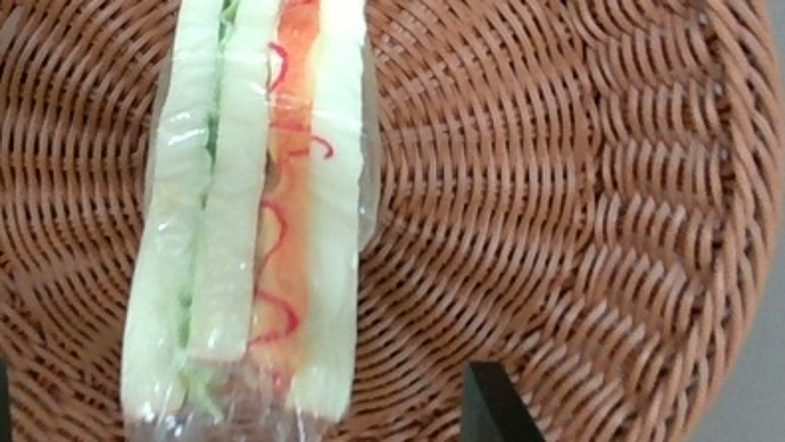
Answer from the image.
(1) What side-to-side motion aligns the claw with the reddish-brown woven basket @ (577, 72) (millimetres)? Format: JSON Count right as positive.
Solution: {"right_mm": 107}
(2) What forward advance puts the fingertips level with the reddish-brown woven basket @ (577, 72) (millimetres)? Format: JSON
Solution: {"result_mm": 104}
